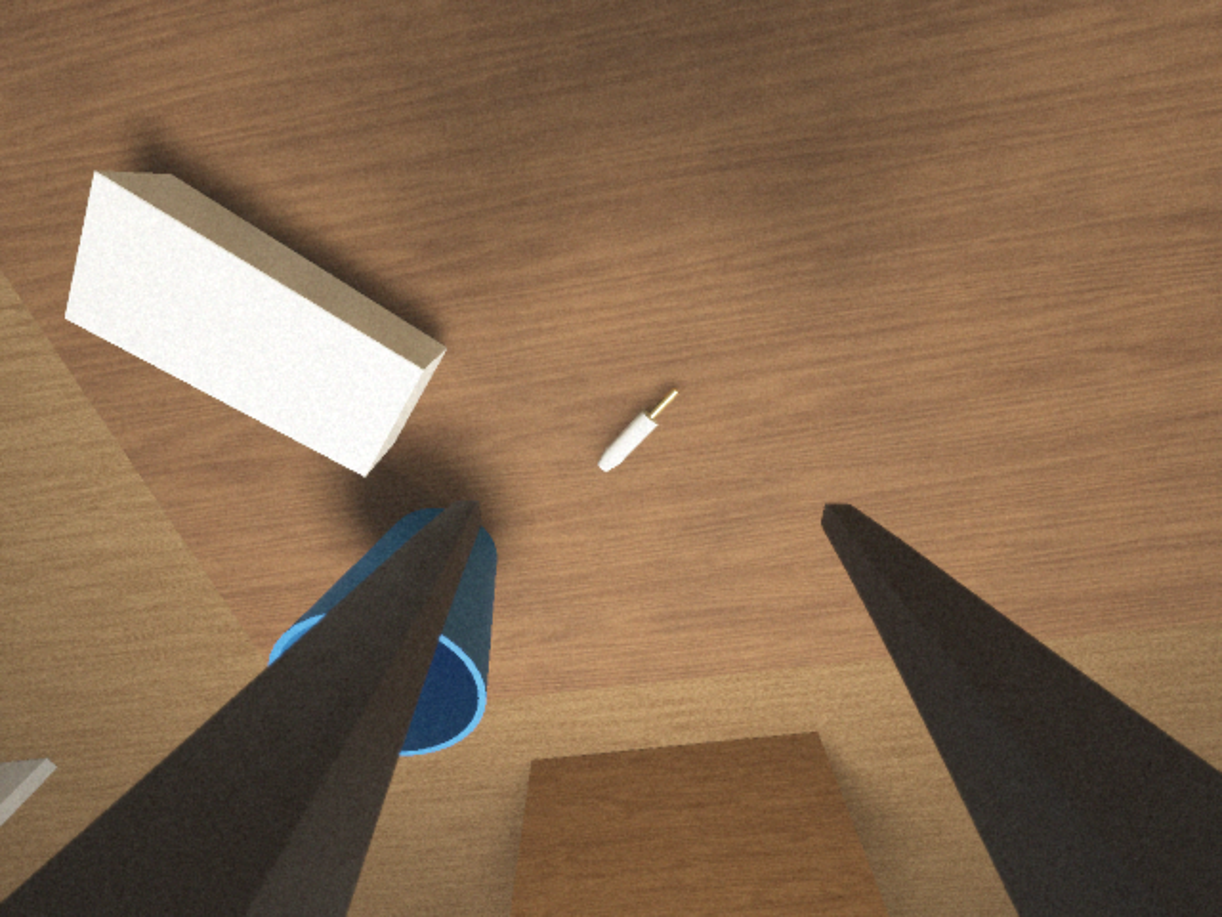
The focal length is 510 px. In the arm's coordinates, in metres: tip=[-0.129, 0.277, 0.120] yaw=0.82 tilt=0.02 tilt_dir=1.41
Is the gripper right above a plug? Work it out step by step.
Plug: pixel (634, 434)
Going straight down, the gripper lands at: (635, 388)
Offset right in the image ~ 0.000 m
Offset up in the image ~ -0.019 m
Image right, in the arm's axes = (cos(yaw), sin(yaw)) = (cos(0.82), sin(0.82)) = (0.682, 0.731)
Image up, in the arm's axes = (-sin(yaw), cos(yaw)) = (-0.731, 0.682)
Move = offset right * image right + offset up * image up = 0.000 * (0.682, 0.731) + (-0.019) * (-0.731, 0.682) = (0.014, -0.013) m
New position = tip + move = (-0.129, 0.277) + (0.014, -0.013) = (-0.115, 0.264) m
Length of the move = sqrt(0.014**2 + (-0.013)**2) = 0.019 m
Lined up (within 0.02 m)? 0.019 < 0.02, so yes
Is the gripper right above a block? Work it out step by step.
Block: pixel (245, 318)
Going straight down, the gripper lands at: (635, 388)
Offset right in the image ~ -0.147 m
Offset up in the image ~ 0.039 m
Image right, in the arm's axes = (cos(yaw), sin(yaw)) = (cos(0.82), sin(0.82)) = (0.682, 0.731)
Image up, in the arm's axes = (-sin(yaw), cos(yaw)) = (-0.731, 0.682)
Move = offset right * image right + offset up * image up = -0.147 * (0.682, 0.731) + 0.039 * (-0.731, 0.682) = (-0.129, -0.081) m
New position = tip + move = (-0.129, 0.277) + (-0.129, -0.081) = (-0.258, 0.196) m
Length of the move = sqrt((-0.129)**2 + (-0.081)**2) = 0.152 m
Lined up (within 0.02 m)? 0.152 >= 0.02, so no
